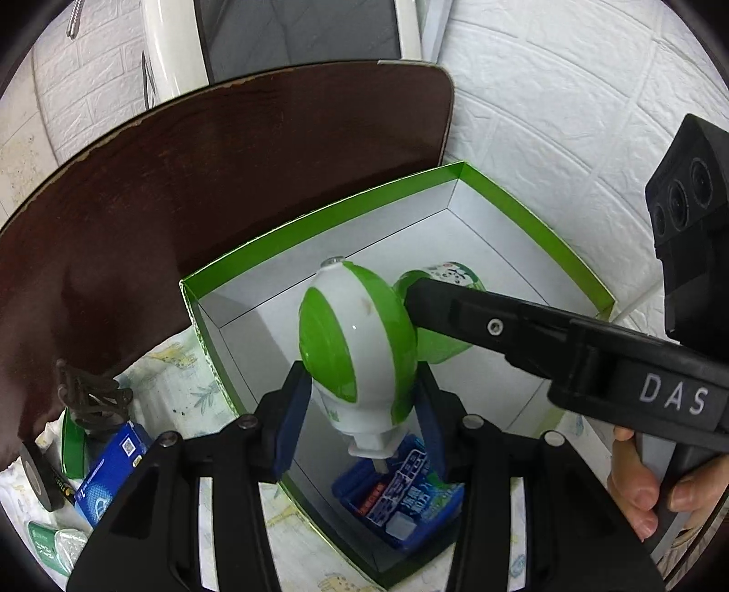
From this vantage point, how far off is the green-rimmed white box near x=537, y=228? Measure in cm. The green-rimmed white box near x=537, y=228 lies at roughly 21.4 cm from the camera.
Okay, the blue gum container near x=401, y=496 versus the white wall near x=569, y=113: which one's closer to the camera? Depth-wise, of the blue gum container near x=401, y=496 and the white wall near x=569, y=113, the nearer is the blue gum container.
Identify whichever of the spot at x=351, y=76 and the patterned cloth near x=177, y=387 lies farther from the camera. As for the spot at x=351, y=76 and the patterned cloth near x=177, y=387, the farther away is the patterned cloth near x=177, y=387.
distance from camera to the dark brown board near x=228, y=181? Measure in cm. From the lens, the dark brown board near x=228, y=181 is about 13.1 cm away.
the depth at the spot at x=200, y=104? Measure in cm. The camera is separated from the spot at x=200, y=104 by 8.8 cm.
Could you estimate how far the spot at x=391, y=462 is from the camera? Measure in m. The range from the camera to the spot at x=391, y=462 is 0.116 m.
